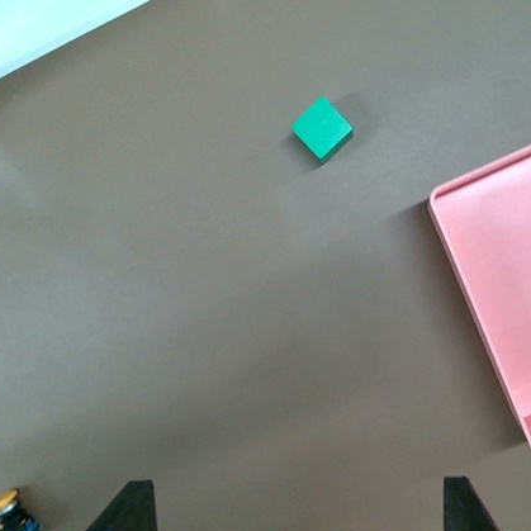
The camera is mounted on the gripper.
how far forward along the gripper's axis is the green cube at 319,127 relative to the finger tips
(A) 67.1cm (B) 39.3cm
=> (B)
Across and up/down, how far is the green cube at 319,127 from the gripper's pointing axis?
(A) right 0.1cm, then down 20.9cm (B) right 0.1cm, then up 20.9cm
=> (B)
